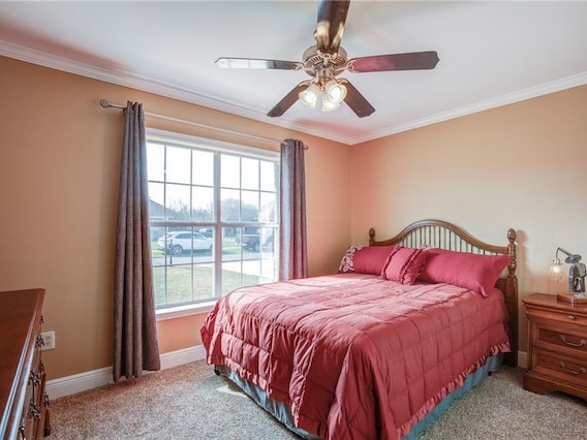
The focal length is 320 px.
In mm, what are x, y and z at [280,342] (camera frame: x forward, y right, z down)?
(1919, -75, 742)

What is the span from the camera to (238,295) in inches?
100

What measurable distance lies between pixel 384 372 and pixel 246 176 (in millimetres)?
2534

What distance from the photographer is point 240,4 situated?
1793 millimetres

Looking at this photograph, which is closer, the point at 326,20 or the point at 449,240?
the point at 326,20

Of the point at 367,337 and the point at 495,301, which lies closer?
the point at 367,337

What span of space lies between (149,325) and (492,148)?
3.57 meters

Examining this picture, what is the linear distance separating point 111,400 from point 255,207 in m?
2.14

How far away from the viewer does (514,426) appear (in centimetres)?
194

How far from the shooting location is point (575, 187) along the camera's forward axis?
2573 mm

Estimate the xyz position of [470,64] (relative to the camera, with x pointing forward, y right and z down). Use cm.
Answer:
(238, 137, -120)

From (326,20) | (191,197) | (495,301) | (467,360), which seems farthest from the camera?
(191,197)

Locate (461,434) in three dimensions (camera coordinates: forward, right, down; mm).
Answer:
(1877, 1020, 1299)

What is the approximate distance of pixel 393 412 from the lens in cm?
155

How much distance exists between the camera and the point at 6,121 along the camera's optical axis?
225cm

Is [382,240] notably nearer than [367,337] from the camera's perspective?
No

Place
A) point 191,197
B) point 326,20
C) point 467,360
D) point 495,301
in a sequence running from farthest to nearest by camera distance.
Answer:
point 191,197 → point 495,301 → point 467,360 → point 326,20

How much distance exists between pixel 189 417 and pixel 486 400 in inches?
82.1

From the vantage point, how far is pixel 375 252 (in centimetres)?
353

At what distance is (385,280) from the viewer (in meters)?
3.10

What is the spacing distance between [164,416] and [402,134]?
368 centimetres

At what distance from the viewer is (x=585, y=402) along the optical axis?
2175mm

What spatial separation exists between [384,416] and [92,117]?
288 cm
